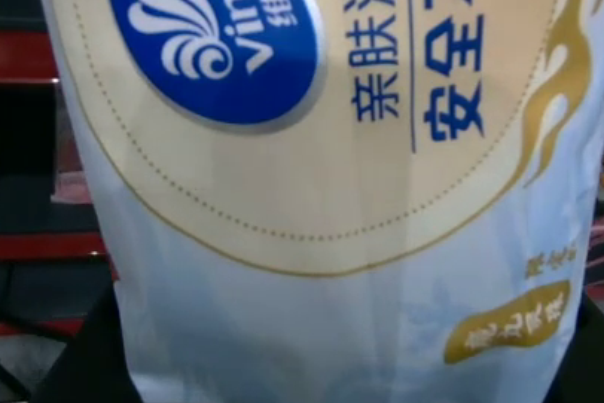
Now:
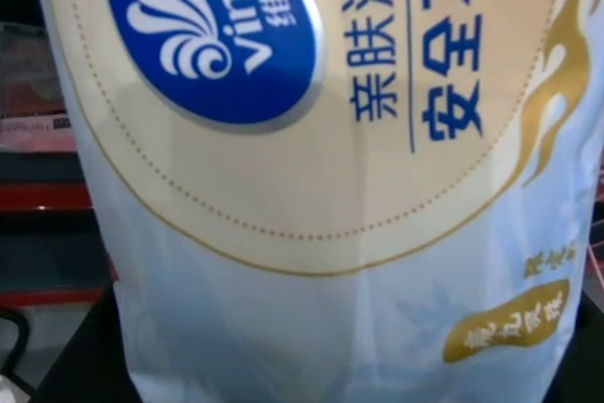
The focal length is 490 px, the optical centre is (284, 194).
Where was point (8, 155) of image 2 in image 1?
[64, 206]
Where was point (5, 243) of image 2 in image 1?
[63, 272]
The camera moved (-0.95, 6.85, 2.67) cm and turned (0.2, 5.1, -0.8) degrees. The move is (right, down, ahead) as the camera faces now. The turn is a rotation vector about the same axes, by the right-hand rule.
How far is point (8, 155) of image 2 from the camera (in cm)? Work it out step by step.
Same point in image 1: (64, 206)
Lens distortion: small
With the camera's turn undone = (64, 206) rotated by (-0.2, -5.1, 0.8) degrees = (9, 205)
Parallax in y = 205 − 155 = 50 px
Pixels from centre = 205 − 194 = 11 px
Depth = (focal length × move down − pixels from centre × move ahead) ÷ parallax = (490 × 6.85 − 11 × 2.67) ÷ 50 = (3356.5 − 29.37) ÷ 50 = 3327.13 ÷ 50 = 66.5 cm
